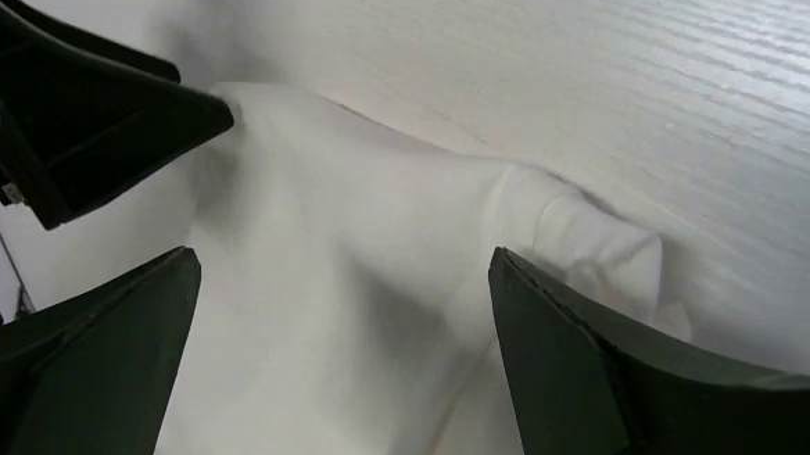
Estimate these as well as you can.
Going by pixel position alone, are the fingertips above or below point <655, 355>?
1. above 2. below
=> 1
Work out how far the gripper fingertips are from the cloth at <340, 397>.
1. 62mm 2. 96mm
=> 2
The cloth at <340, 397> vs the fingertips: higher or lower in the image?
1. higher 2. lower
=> 2
